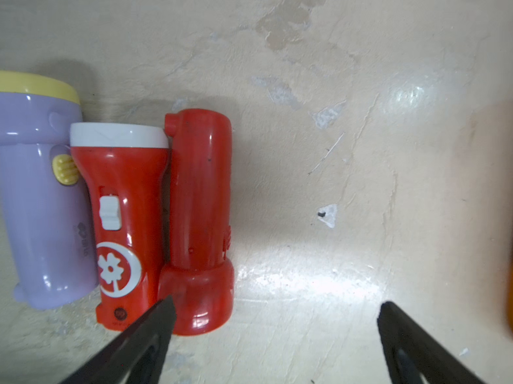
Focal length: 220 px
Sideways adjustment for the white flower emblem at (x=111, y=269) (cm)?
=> Left 9.4cm.
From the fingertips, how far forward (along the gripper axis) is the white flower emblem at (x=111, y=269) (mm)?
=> 29mm.
